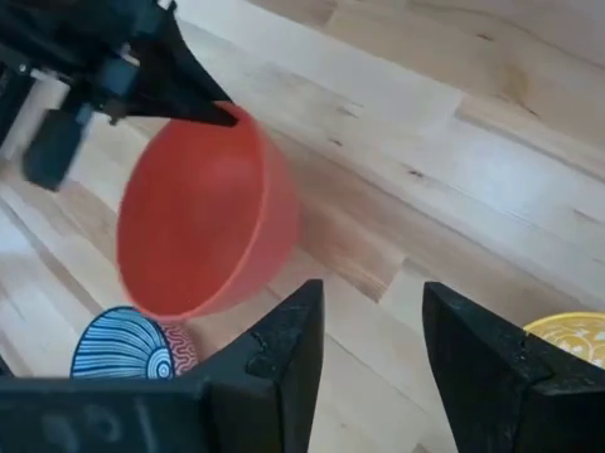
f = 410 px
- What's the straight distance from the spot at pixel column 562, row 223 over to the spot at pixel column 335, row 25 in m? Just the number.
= 0.260
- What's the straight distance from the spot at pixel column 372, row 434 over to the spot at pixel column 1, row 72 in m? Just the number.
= 0.647
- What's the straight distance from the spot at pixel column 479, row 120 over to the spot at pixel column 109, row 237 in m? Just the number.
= 0.396
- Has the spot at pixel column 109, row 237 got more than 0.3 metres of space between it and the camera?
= Yes.
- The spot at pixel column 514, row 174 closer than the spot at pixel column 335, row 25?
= Yes.
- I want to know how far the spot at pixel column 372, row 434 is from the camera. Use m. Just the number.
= 0.303
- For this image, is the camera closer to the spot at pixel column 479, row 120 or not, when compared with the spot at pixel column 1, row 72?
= Yes.
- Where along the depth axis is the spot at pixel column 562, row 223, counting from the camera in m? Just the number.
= 0.266
